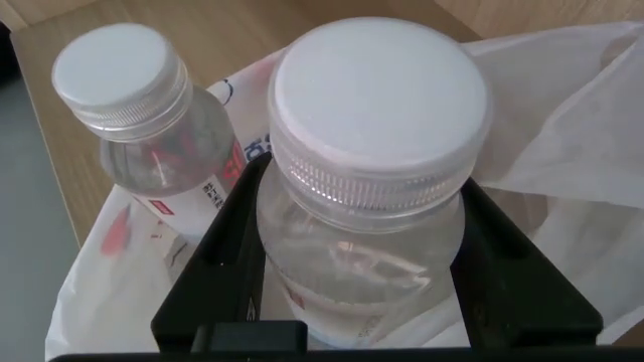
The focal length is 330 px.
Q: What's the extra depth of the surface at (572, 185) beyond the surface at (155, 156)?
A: 41 millimeters
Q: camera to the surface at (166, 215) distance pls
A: 148 millimeters
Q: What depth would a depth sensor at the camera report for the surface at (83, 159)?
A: 312 millimeters
